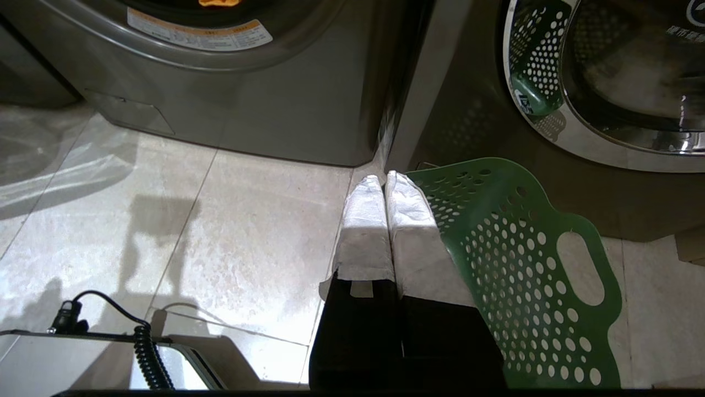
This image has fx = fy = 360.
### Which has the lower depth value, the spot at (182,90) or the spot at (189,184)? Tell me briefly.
Looks like the spot at (182,90).

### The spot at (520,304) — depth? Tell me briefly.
Around 622 mm.

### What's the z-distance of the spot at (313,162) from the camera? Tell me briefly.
Roughly 863 mm.

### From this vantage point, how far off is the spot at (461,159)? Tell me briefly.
Estimated at 678 mm.

